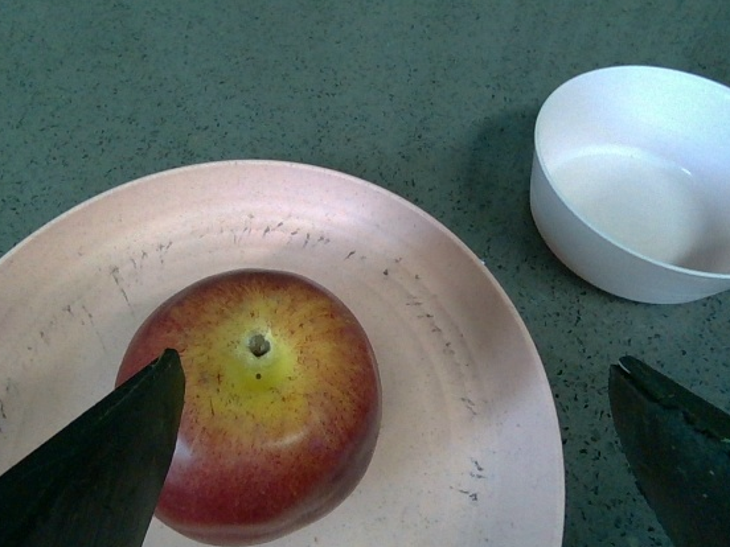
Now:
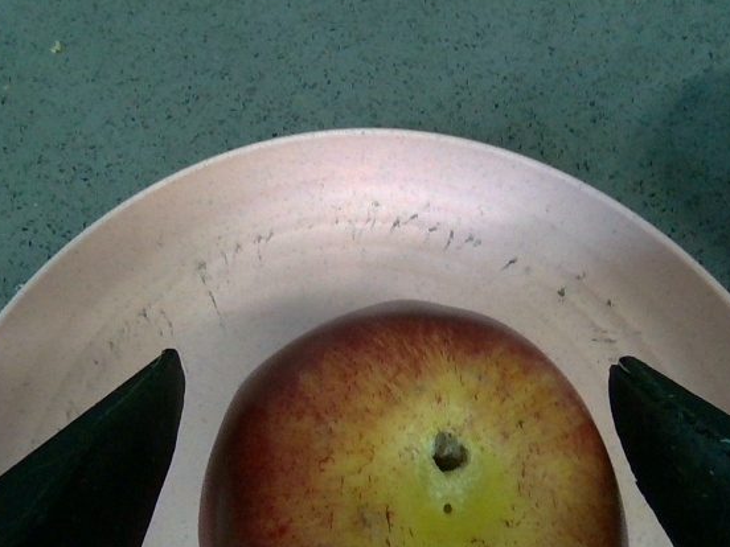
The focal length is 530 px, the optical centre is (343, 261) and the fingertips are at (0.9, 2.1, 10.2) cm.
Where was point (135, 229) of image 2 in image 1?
[59, 243]
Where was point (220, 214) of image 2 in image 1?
[128, 229]
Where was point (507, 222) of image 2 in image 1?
[346, 225]
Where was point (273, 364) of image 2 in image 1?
[156, 310]
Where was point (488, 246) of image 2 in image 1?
[334, 243]
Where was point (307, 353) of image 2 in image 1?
[176, 298]
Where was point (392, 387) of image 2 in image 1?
[224, 309]
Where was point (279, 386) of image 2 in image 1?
[158, 318]
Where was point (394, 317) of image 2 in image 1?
[231, 274]
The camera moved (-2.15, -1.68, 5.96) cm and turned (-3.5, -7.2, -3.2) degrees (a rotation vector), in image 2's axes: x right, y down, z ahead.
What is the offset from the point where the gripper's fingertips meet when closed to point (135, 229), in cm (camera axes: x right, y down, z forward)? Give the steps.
Same point in image 1: (59, 243)
Lens distortion: small
Without the rotation = (59, 243) rotated by (3.5, 7.2, 3.2) degrees = (141, 199)
Shift in y = 199 - 229 = -30 px
Pixels from centre = 199 - 261 = -62 px
Depth = (focal length · move down - pixels from centre · move ahead) / shift = (530 · (-1.68) - (-62) · 5.96) / (-30) = (-890.4 - (-369.52)) / (-30) = -520.88 / (-30) = 17.4 cm
Right of the camera = (x - centre x) · depth / focal length = (135 - 343) · 17.4 / 530 = -6.8 cm
Down from the camera = (y - centre y) · depth / focal length = (229 - 261) · 17.4 / 530 = -1.1 cm
Offset = (right, down, depth) - fingertips = (-6.8, -1.1, 17.4) - (0.9, 2.1, 10.2) = (-7.7, -3.2, 7.2) cm
Between the fingers? no
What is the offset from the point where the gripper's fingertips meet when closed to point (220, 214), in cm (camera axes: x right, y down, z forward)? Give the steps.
Same point in image 1: (128, 229)
Lens distortion: small
Without the rotation = (128, 229) rotated by (3.5, 7.2, 3.2) degrees = (204, 189)
Shift in y = 189 - 214 = -25 px
Pixels from centre = 189 - 261 = -72 px
Depth = (focal length · move down - pixels from centre · move ahead) / shift = (530 · (-1.68) - (-72) · 5.96) / (-25) = (-890.4 - (-429.12)) / (-25) = -461.28 / (-25) = 18.5 cm
Right of the camera = (x - centre x) · depth / focal length = (220 - 343) · 18.5 / 530 = -4.3 cm
Down from the camera = (y - centre y) · depth / focal length = (214 - 261) · 18.5 / 530 = -1.6 cm
Offset = (right, down, depth) - fingertips = (-4.3, -1.6, 18.5) - (0.9, 2.1, 10.2) = (-5.2, -3.7, 8.3) cm
Between the fingers? no
